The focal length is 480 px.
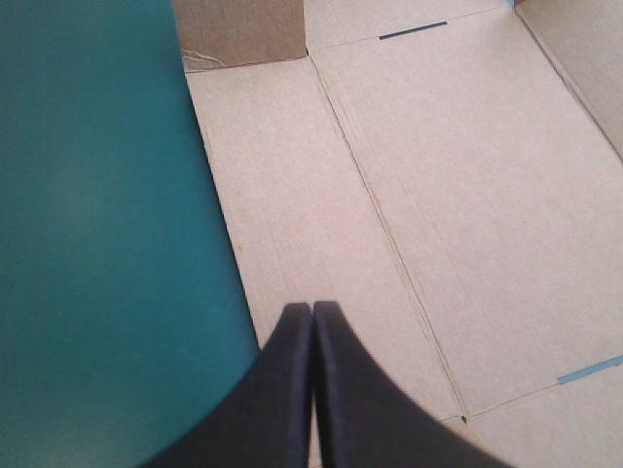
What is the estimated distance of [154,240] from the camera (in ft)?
0.939

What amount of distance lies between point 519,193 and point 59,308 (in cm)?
27.7

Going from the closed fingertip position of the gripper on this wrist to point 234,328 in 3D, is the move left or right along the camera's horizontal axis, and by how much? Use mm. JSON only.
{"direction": "left", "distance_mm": 42}

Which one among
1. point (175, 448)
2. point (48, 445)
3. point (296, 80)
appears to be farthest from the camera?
point (296, 80)

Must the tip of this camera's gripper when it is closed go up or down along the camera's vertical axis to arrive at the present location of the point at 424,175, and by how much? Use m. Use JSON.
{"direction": "up", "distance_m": 0.054}

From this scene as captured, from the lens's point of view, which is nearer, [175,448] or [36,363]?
[175,448]

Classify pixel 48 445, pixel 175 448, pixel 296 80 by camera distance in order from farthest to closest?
pixel 296 80, pixel 48 445, pixel 175 448

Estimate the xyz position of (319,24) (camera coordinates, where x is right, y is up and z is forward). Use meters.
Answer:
(0.009, 0.137, 0.357)

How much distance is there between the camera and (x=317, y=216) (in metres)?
0.292

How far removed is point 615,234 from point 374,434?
0.281 metres

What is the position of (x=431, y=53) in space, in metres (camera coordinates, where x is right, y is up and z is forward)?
(0.088, 0.112, 0.345)

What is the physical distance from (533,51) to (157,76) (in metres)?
0.265

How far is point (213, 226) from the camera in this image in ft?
0.956

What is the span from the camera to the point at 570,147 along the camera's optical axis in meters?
0.310

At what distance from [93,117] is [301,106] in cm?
13.8

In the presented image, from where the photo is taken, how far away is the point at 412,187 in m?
0.300

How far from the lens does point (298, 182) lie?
30.2 cm

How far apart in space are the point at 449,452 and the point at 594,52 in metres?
0.349

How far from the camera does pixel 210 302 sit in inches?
10.69

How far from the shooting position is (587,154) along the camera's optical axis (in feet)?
1.011

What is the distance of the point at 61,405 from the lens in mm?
250

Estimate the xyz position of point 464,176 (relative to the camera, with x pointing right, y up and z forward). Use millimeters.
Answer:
(99, 21, 303)

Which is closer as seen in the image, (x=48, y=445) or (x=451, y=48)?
(x=48, y=445)

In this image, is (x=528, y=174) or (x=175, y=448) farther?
(x=528, y=174)

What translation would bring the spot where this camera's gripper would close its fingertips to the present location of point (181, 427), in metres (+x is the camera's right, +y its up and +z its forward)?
(-0.065, -0.078, 0.125)

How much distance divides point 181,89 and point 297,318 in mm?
266

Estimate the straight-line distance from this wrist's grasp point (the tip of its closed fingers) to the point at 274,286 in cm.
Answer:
15.6
